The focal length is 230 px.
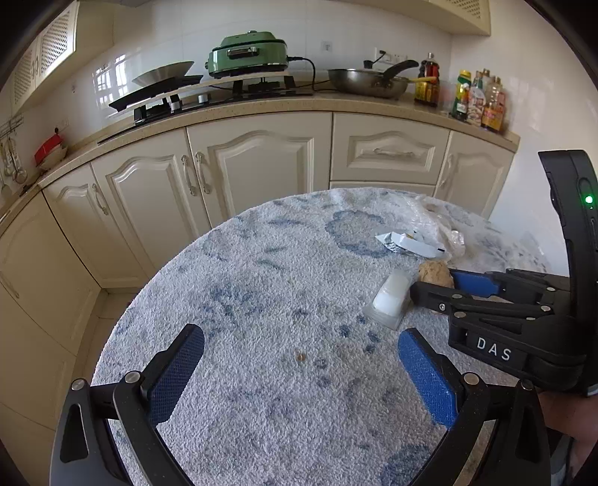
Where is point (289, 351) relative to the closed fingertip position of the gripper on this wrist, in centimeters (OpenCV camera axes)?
(-0.6, 2.6, 2.0)

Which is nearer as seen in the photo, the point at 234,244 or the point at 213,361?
the point at 213,361

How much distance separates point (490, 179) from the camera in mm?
674

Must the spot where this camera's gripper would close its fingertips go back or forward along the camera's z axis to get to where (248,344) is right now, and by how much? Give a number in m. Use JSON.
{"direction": "forward", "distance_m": 0.025}

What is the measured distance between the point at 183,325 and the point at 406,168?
0.742 metres

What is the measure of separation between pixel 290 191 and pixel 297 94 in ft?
1.022

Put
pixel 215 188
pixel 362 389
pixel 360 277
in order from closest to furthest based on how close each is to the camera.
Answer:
pixel 362 389
pixel 360 277
pixel 215 188

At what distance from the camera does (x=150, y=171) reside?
0.577 meters

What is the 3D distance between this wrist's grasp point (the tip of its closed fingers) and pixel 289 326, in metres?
0.038

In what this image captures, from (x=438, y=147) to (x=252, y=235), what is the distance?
0.700m

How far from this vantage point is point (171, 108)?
1.754ft

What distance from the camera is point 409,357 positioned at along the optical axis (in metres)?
0.097

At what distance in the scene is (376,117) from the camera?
536mm

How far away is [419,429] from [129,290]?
4.343ft

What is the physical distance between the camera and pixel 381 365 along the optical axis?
141 millimetres

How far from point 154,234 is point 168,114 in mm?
439

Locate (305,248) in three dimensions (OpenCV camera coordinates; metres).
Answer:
(0.006, -0.013, 0.222)

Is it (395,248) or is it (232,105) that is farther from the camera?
(232,105)

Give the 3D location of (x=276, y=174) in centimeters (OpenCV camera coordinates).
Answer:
(-6.7, -25.2, 65.0)

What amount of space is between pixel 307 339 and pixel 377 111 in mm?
623

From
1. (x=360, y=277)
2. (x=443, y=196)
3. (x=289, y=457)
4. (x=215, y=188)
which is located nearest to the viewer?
(x=289, y=457)

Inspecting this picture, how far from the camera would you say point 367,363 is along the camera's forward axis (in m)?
0.143

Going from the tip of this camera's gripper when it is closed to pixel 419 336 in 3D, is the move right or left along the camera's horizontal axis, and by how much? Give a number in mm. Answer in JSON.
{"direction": "right", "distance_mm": 57}

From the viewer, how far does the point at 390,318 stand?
0.166 m

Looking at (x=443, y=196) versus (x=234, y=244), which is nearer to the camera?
(x=234, y=244)

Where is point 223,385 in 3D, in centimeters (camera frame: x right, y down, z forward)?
(-5.0, 8.1, 13.2)

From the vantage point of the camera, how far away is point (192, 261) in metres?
0.212
